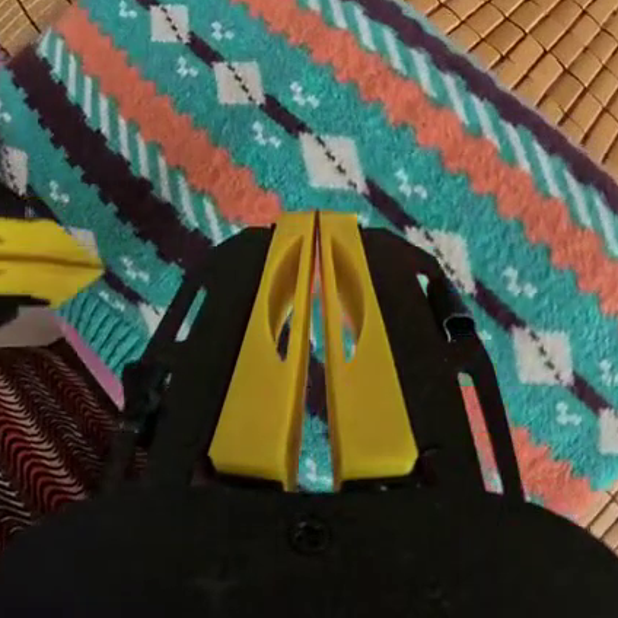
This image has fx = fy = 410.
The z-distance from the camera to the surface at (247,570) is 0.049 m.
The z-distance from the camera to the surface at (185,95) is 0.259 m.
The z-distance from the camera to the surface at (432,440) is 0.068 m.
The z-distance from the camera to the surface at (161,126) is 0.266 m.
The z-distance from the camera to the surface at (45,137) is 0.274 m.
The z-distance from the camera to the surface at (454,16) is 0.299 m.
